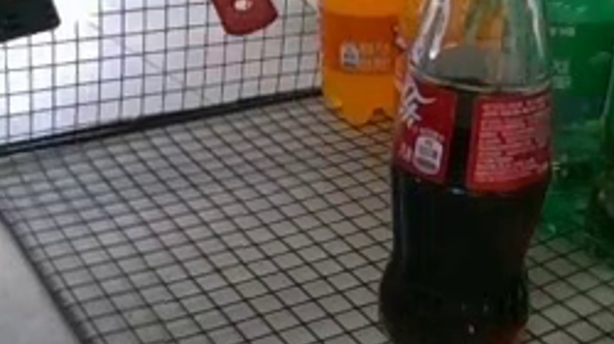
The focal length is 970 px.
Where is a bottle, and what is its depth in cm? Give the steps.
Position in the image: (465, 153)
Opposite edges: (403, 101), (551, 123)
Size in the image = sqrt((551 - 403)^2 + (123 - 101)^2) = 150 px
Actual size ≈ 5.0 cm
Depth = focal length * actual size / size in the image = 970 * 5.0 / 150 = 32.3 cm
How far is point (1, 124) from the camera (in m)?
0.543
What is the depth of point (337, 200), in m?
0.478
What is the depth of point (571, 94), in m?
0.415
